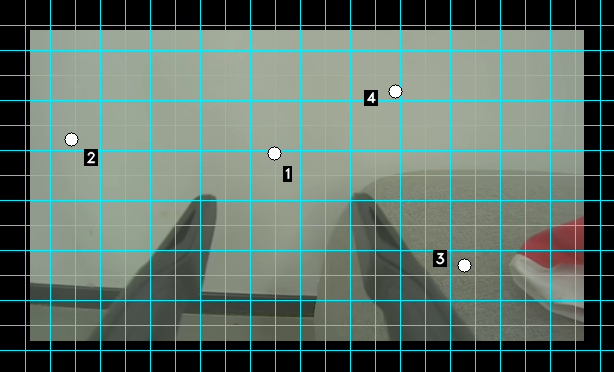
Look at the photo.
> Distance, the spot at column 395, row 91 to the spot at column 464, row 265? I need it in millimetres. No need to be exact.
239 mm
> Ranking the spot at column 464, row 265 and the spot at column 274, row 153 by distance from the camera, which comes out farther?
The more distant is the spot at column 274, row 153.
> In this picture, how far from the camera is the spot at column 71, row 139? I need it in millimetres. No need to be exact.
Roughly 435 mm.
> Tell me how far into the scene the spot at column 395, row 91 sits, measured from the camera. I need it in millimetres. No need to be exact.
Roughly 411 mm.
